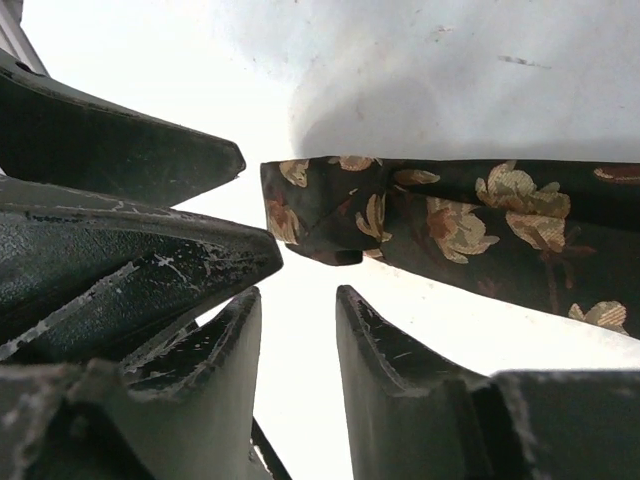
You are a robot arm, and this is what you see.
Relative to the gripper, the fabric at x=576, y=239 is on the right.
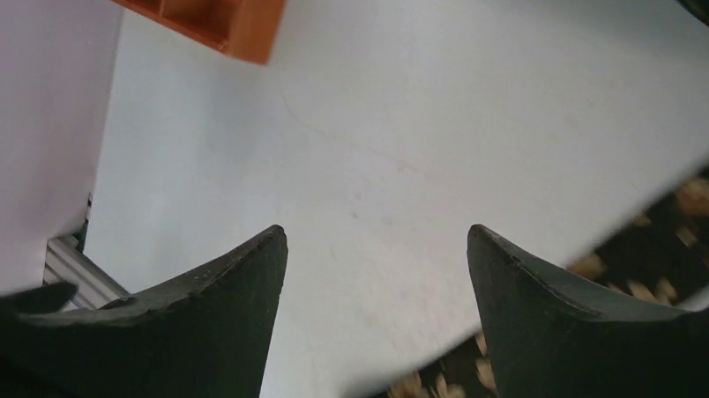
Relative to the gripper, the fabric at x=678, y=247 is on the right.
